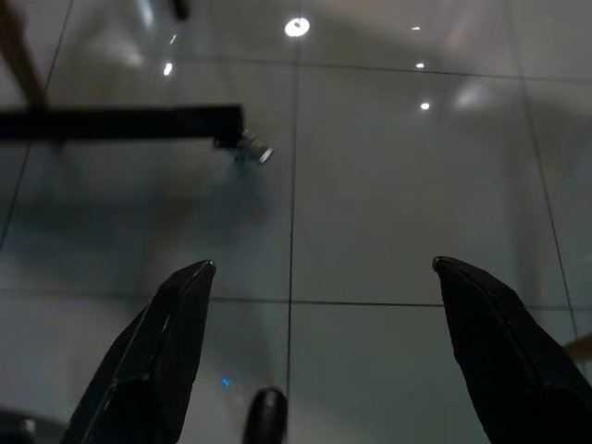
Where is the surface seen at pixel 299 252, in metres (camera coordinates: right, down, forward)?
(0.007, 0.079, 0.811)

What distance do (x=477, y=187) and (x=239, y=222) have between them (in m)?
0.566

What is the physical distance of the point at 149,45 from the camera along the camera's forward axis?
0.944 meters

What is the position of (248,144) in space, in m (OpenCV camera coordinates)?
(-0.102, -0.154, 0.806)

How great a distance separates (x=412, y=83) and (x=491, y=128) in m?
0.229

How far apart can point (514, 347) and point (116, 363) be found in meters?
0.077

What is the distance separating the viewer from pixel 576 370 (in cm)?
6.8

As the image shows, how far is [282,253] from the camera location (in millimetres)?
811

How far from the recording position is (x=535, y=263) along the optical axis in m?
0.846

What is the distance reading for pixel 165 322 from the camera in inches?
3.13

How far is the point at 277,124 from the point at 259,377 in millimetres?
560

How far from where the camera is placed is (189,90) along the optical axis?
0.913m

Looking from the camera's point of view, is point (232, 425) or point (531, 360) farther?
point (232, 425)

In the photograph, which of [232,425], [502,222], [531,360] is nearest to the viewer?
[531,360]

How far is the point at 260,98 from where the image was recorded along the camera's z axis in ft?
3.013

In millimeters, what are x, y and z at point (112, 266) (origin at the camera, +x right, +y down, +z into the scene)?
(-404, 111, 825)

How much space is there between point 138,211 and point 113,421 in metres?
0.850

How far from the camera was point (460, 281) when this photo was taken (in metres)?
0.095

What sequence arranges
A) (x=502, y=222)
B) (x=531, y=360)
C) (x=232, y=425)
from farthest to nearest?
(x=502, y=222), (x=232, y=425), (x=531, y=360)

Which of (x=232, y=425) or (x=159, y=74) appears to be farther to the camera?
(x=159, y=74)

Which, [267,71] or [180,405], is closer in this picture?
[180,405]

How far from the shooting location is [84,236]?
0.838m

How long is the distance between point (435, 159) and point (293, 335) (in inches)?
20.79
